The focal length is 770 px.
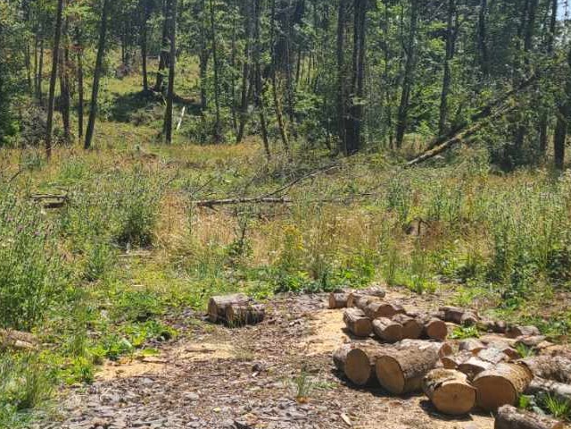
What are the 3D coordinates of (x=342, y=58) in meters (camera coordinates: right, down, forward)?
(1.41, -3.94, 19.86)

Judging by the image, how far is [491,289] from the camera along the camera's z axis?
24.6 feet

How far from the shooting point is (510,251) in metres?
7.88

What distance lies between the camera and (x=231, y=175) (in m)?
15.1

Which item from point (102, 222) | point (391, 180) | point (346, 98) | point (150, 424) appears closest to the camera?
point (150, 424)

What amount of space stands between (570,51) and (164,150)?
11943mm

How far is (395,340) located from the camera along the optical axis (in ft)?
18.6

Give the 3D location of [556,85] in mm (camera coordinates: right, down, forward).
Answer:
(5430, -2597, 16210)

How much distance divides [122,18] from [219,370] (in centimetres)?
3205

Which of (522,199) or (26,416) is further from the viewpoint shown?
(522,199)

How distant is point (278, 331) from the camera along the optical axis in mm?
6182

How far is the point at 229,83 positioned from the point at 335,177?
21.3 m

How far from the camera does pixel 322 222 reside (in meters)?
9.18

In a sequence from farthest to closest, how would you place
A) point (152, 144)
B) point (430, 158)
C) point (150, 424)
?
1. point (152, 144)
2. point (430, 158)
3. point (150, 424)

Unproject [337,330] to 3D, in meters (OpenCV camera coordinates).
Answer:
(0.41, 0.91, 6.16)

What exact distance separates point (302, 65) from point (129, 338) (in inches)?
1555

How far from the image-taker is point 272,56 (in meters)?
28.0

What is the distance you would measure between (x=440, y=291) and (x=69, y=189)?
21.0 ft

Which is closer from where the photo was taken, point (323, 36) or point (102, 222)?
point (102, 222)

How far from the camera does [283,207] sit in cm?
1070

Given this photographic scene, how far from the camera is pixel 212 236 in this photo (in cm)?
906

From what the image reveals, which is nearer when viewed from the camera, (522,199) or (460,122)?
(522,199)

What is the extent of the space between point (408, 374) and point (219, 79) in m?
28.4
